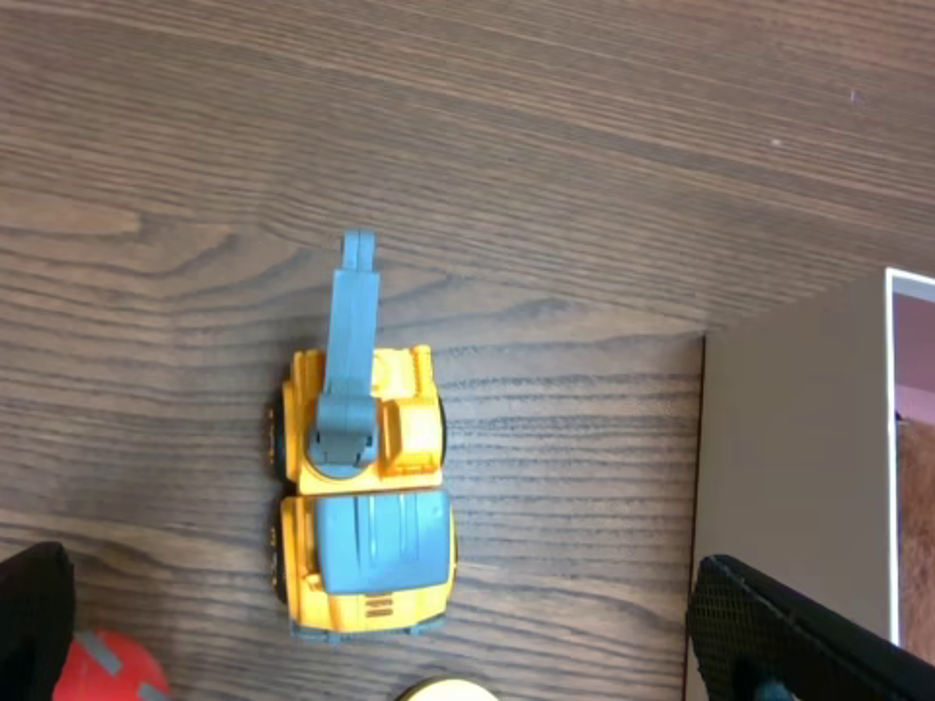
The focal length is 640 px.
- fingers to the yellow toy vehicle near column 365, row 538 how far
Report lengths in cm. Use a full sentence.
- From the fingertips, the distance to the yellow toy vehicle near column 365, row 538 comes to 9.0 cm.
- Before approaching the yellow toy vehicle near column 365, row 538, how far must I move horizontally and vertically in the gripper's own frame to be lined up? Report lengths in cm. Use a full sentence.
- Aligning the claw with the yellow toy vehicle near column 365, row 538 in the gripper's own frame takes 0.6 cm left and 5.6 cm down.
